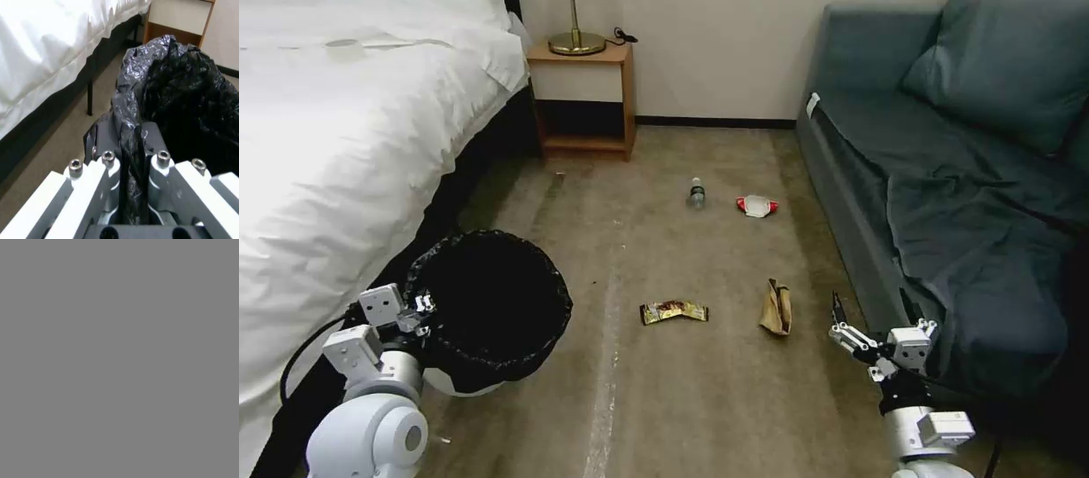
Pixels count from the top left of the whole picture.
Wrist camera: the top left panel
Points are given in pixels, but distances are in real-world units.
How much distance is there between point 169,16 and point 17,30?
1.083m

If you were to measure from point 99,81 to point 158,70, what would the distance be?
3.281 ft

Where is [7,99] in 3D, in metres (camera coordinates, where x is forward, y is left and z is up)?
(0.258, 0.187, 0.025)

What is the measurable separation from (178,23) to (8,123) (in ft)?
3.719

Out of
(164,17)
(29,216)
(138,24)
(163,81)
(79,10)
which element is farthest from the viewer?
(138,24)

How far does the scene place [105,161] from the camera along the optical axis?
0.297ft

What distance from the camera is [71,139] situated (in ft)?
2.456

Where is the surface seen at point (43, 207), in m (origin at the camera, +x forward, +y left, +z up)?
(0.066, 0.032, -0.028)

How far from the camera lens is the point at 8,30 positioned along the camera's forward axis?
0.753ft

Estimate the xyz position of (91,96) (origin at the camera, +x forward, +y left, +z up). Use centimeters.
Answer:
(83.3, 14.7, 8.8)

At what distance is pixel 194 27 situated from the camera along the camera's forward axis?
3.576 feet

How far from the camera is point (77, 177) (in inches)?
3.38

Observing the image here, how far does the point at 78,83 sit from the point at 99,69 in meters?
0.204

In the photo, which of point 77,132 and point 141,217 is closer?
point 141,217

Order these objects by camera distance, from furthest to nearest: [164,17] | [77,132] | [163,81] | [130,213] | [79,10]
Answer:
[164,17] > [77,132] > [79,10] > [163,81] > [130,213]

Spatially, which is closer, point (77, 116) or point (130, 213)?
point (130, 213)

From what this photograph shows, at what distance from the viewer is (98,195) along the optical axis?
0.075 meters

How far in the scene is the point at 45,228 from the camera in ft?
0.215

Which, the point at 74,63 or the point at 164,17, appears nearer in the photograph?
the point at 74,63

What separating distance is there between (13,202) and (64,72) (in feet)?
1.315

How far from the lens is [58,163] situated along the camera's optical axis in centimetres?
65.2

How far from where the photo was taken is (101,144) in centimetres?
10.2

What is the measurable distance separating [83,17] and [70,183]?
382mm
